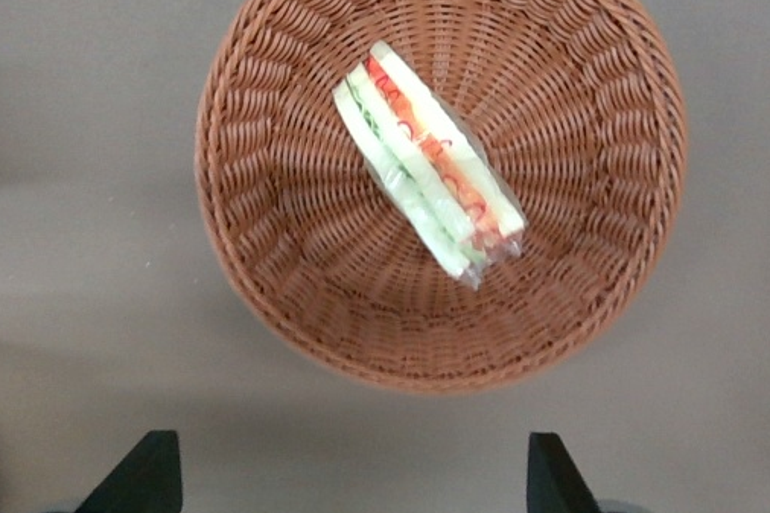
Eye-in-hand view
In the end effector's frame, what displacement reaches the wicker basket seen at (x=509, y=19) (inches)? 3.1 inches right, 6.3 inches up, 9.0 inches forward
